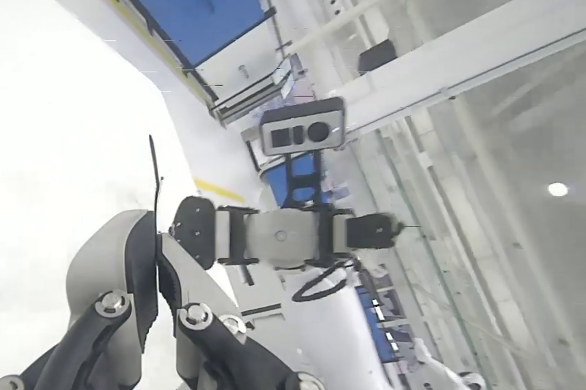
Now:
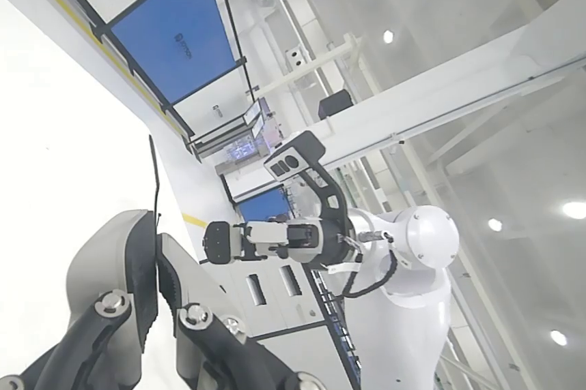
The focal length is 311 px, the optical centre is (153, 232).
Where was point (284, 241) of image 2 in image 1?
moved
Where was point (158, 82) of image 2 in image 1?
[179, 42]
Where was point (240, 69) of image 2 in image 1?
[269, 22]
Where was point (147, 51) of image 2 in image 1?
[168, 8]
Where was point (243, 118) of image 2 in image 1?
[271, 78]
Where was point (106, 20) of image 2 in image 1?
out of view
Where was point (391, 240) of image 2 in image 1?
moved
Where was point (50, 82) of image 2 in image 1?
[39, 40]
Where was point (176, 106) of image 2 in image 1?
[199, 68]
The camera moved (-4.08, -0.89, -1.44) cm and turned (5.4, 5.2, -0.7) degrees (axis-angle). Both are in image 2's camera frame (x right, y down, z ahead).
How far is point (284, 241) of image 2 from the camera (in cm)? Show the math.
Match in image 1: it moved, so can't triangulate
Depth by eye ~ 33.6 cm
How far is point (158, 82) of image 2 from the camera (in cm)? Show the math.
Match in image 1: (179, 42)
Lens distortion: small
Without the rotation = (179, 42) rotated by (-5.4, -5.2, 0.7) degrees = (152, 81)
Shift in x = 152 - 158 = -6 px, too small to triangulate
Depth by eye ~ 317.2 cm
